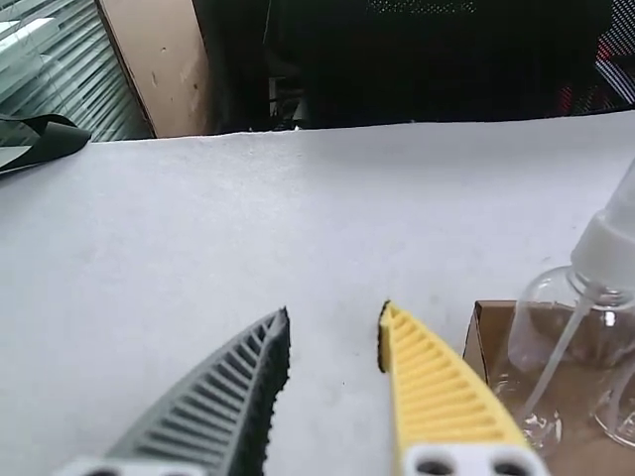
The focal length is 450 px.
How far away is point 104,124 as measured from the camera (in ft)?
2.744

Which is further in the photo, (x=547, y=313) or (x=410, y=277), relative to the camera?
(x=410, y=277)

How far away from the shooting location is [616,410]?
21.0cm

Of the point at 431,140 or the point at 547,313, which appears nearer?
the point at 547,313

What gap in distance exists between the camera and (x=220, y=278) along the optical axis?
12.18 inches

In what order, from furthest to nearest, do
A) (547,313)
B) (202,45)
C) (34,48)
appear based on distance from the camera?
(202,45), (34,48), (547,313)

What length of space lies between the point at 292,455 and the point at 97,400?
0.115 meters

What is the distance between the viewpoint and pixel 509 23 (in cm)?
45.4

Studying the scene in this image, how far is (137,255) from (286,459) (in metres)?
0.193

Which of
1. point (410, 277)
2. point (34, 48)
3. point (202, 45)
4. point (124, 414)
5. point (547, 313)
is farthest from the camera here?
point (202, 45)

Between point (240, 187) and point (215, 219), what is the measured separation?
0.044 m

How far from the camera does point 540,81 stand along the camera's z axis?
49.7 cm

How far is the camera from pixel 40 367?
0.884ft

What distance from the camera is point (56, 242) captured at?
356 mm

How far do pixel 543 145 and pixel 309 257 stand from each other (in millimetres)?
230

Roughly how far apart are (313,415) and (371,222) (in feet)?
0.498

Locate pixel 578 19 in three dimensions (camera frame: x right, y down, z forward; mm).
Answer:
(261, -219, 447)

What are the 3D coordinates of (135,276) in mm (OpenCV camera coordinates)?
(-130, 27, 320)

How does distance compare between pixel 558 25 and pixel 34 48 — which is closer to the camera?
pixel 558 25

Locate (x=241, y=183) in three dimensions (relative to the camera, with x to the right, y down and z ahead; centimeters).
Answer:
(-6.7, -4.7, 39.1)

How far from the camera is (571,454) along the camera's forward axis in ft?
0.674

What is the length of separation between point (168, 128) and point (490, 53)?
0.747m

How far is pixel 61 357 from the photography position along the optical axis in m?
0.274
